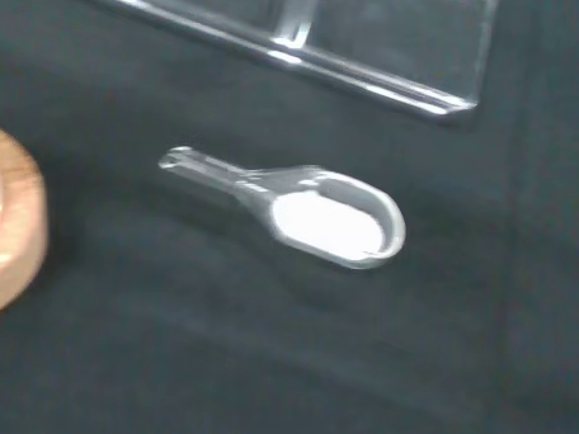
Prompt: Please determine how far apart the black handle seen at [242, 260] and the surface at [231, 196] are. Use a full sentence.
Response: There isn't a black handle in this view.

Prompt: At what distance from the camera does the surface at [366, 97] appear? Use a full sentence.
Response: In camera coordinates, the surface at [366, 97] has a depth of 388 mm.

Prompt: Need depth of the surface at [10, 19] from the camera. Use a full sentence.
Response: The camera is separated from the surface at [10, 19] by 360 mm.

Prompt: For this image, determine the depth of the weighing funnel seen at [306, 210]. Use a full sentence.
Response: In this image, the depth of the weighing funnel seen at [306, 210] is roughly 341 mm.

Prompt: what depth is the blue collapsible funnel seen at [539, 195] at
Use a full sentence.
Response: I don't see any blue collapsible funnel in this image.

